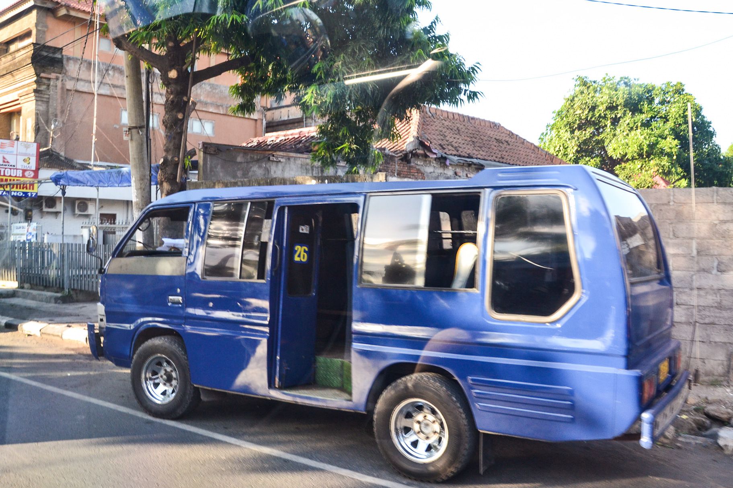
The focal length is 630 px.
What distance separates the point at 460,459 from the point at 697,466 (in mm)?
1972

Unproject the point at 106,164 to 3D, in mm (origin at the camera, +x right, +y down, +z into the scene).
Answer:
(-10300, -3152, 24844)

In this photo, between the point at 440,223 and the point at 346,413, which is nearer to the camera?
the point at 440,223

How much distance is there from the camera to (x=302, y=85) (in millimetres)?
9953

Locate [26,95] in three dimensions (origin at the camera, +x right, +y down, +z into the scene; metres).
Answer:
(-13.39, -5.86, 24.70)

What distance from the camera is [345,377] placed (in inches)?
203

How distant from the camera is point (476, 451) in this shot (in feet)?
14.8

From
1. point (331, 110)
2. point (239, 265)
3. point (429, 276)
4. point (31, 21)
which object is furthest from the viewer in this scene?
point (31, 21)

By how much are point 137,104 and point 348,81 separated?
3.86m

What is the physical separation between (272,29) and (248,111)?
98.9 inches

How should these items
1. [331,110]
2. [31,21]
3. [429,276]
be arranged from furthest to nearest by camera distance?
[31,21] → [331,110] → [429,276]

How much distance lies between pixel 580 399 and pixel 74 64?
85.1 ft

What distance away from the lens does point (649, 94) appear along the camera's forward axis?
17094 millimetres

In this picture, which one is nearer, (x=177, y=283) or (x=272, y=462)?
(x=272, y=462)

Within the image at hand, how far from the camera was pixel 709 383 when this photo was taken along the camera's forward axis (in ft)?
21.5

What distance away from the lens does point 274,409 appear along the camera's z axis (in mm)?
6336

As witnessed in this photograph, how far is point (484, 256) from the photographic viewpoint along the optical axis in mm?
4215

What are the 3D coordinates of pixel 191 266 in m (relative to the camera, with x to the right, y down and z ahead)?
(-1.57, 0.20, 5.64)

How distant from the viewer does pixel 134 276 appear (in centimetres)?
604

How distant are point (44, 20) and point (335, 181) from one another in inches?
847

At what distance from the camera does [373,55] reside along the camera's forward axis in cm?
904

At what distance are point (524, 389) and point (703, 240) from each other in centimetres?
379

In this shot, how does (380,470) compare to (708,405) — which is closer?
(380,470)
